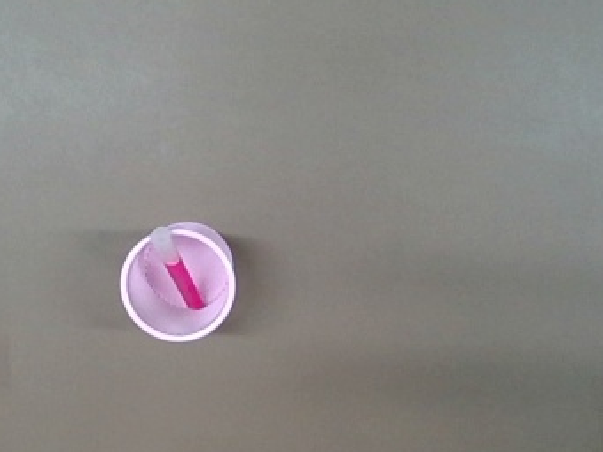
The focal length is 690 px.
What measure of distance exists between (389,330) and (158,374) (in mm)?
218

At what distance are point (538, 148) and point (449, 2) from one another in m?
0.146

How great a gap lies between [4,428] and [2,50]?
35.1 centimetres

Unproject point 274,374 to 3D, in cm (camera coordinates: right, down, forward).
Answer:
(-2.6, 14.0, 63.5)

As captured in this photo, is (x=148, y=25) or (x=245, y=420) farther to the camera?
(x=245, y=420)

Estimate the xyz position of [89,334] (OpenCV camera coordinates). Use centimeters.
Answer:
(-19.8, 10.1, 61.9)

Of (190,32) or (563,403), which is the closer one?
(190,32)

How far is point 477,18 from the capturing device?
619 millimetres

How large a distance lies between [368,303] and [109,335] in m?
0.241

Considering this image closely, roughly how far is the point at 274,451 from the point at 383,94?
13.42 inches

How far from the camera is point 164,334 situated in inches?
20.94

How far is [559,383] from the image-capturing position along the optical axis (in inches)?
25.87

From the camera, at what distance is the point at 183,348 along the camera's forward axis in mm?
627

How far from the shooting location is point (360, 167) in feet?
2.048

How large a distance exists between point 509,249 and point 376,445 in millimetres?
218

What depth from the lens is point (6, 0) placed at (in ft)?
1.925

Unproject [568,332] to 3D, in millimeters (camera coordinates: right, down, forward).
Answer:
(241, 99, 653)

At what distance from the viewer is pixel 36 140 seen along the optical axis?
1.967ft

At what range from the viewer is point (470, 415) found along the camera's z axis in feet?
2.144

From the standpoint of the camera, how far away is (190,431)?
634 millimetres
